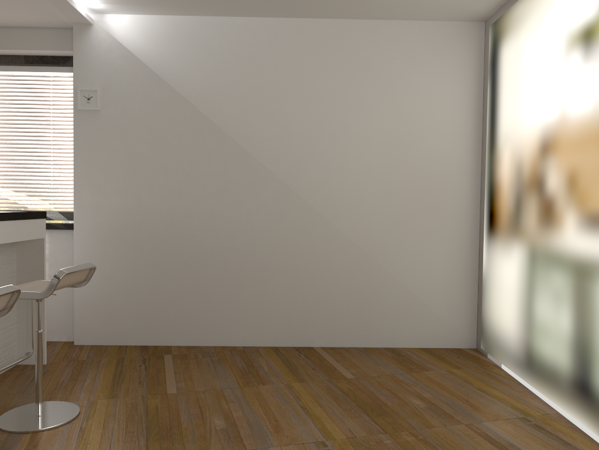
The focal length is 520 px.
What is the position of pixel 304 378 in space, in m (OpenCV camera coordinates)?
(0.03, 1.07, 3.61)

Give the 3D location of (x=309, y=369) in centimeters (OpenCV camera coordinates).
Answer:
(8, 106, 381)

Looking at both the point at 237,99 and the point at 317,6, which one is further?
the point at 237,99

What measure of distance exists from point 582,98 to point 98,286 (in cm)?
378

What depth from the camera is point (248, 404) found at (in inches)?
123

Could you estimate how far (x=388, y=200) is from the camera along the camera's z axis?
4.38 meters

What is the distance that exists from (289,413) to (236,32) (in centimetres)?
302

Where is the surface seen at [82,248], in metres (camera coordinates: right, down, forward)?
(-1.82, 0.19, 4.35)

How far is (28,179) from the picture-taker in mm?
4615

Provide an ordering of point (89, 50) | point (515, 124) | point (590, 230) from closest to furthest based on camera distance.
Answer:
point (590, 230) → point (515, 124) → point (89, 50)

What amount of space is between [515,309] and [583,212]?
1063 mm

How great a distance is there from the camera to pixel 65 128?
15.1 feet

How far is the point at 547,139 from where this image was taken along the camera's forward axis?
321 centimetres

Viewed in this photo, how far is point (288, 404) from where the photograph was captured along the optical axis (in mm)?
3139

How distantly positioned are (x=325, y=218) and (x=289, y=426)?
195cm

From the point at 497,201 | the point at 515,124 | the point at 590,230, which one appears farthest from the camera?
the point at 497,201

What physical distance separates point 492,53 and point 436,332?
233 centimetres

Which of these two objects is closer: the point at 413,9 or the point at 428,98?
the point at 413,9

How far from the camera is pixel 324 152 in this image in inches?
171

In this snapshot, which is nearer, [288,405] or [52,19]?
[288,405]

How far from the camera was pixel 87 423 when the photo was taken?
9.30 ft

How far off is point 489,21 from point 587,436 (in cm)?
314

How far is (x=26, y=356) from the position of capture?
305 cm
